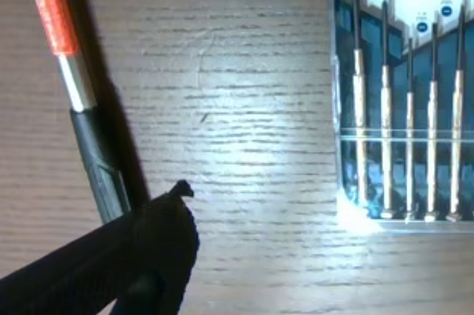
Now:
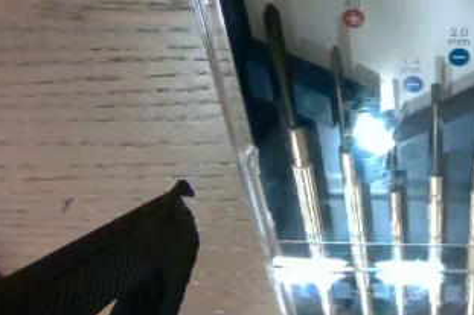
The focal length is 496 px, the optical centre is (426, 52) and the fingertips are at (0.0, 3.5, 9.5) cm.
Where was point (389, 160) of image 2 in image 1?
[408, 71]
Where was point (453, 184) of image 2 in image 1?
[443, 87]
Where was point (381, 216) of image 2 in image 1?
[401, 110]
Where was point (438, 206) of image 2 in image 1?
[434, 101]
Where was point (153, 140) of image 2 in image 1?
[267, 69]
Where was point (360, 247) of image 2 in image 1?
[387, 132]
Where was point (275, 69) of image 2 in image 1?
[353, 12]
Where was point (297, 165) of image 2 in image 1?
[357, 74]
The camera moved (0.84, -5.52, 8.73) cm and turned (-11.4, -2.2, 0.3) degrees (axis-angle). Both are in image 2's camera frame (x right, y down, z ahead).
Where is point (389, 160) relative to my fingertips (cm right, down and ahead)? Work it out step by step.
Same point in image 1: (408, 71)
Lens distortion: small
Corrected for the turn = (408, 71) rotated by (11.4, 2.2, -0.3) degrees = (427, -28)
Disparity in y = -28 - 160 = -188 px
Pixels from centre = -28 - 52 = -80 px
Depth = (focal length · move down - pixels from centre · move ahead) / disparity = (496 · (-5.52) - (-80) · 8.73) / (-188) = (-2737.92 - (-698.4)) / (-188) = -2039.52 / (-188) = 10.8 cm
Right of the camera = (x - centre x) · depth / focal length = (389 - 426) · 10.8 / 496 = -0.8 cm
Down from the camera = (y - centre y) · depth / focal length = (160 - 52) · 10.8 / 496 = 2.4 cm
From the fingertips = (right, down, depth) - fingertips = (-0.8, 2.4, 10.8) - (0.0, 3.5, 9.5) = (-0.8, -1.1, 1.3) cm
If I closed now, would that point be between the fingertips? no
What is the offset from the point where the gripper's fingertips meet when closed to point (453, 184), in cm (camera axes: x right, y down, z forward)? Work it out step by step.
Same point in image 1: (443, 87)
Lens distortion: small
Corrected for the turn = (443, 87) rotated by (11.4, 2.2, -0.3) degrees = (462, -12)
Disparity in y = -12 - 184 = -196 px
Pixels from centre = -12 - 52 = -64 px
Depth = (focal length · move down - pixels from centre · move ahead) / disparity = (496 · (-5.52) - (-64) · 8.73) / (-196) = (-2737.92 - (-558.72)) / (-196) = -2179.2 / (-196) = 11.1 cm
Right of the camera = (x - centre x) · depth / focal length = (453 - 426) · 11.1 / 496 = 0.6 cm
Down from the camera = (y - centre y) · depth / focal length = (184 - 52) · 11.1 / 496 = 3.0 cm
From the fingertips = (right, down, depth) - fingertips = (0.6, 3.0, 11.1) - (0.0, 3.5, 9.5) = (0.6, -0.5, 1.6) cm
If I closed now, would that point be between the fingertips? no
